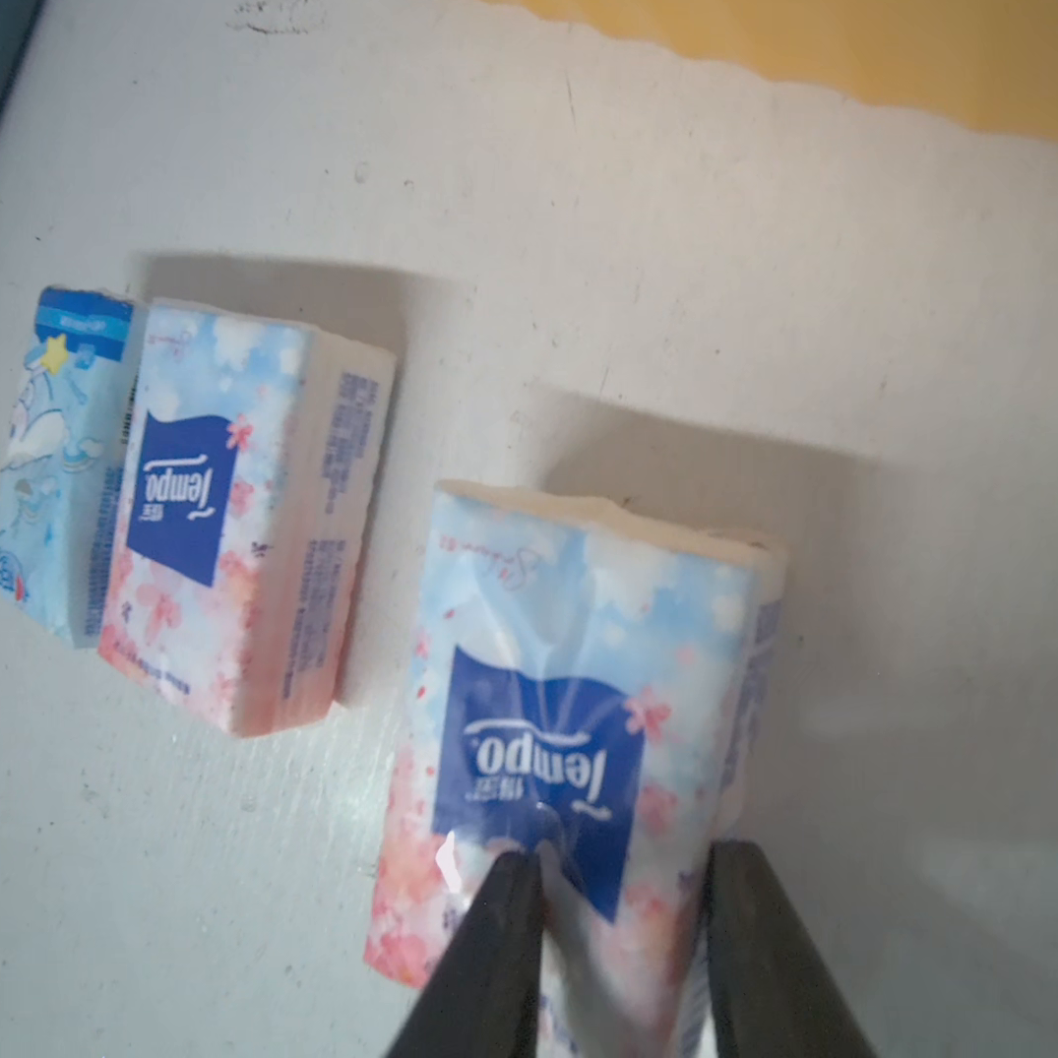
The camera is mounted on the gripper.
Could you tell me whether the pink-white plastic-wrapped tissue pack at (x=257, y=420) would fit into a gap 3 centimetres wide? No
